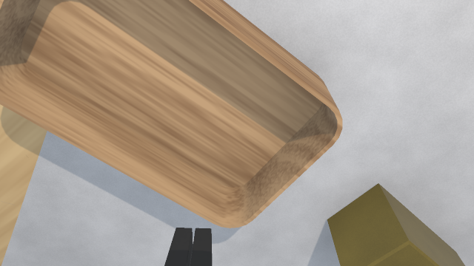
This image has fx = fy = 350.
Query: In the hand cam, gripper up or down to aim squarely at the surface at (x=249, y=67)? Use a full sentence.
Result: Going by the hand-eye camera, the hand must shift toward the surface at (x=249, y=67) up.
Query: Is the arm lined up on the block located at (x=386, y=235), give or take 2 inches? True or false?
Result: False.
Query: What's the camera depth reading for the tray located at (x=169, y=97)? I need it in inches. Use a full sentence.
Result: The tray located at (x=169, y=97) sits 8 inches from the camera.
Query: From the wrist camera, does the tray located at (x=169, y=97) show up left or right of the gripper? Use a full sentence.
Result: To center on the tray located at (x=169, y=97), the arm must translate left.
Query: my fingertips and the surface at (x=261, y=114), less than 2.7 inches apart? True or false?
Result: False.
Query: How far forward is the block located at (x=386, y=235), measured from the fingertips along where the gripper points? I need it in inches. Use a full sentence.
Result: Along where the gripper points, the separation between its tips and the block located at (x=386, y=235) is 3 inches.
